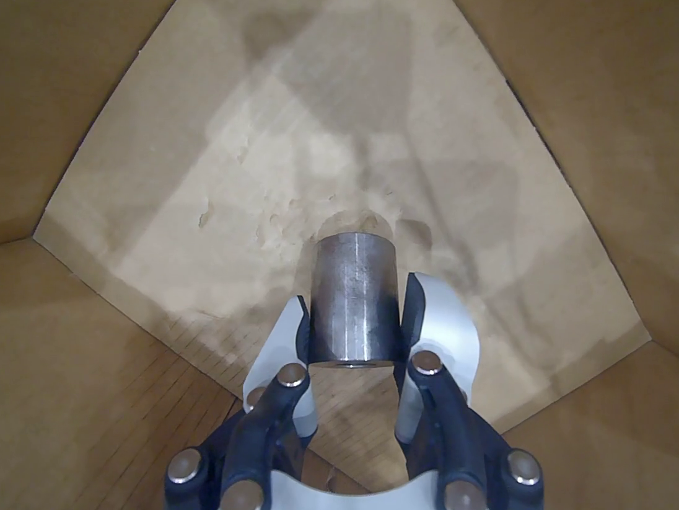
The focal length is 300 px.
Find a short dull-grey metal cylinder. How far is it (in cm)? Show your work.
Position in the image: (353, 285)
Opposite edges: (356, 232), (356, 366)
Apparent size = 366 - 232 = 134 px
Real size ≈ 4.8 cm
Depth = focal length × real size / apparent size = 300 × 4.8 / 134 = 10.7 cm
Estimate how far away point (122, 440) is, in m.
0.123
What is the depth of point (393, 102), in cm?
13.3
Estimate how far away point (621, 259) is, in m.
0.142
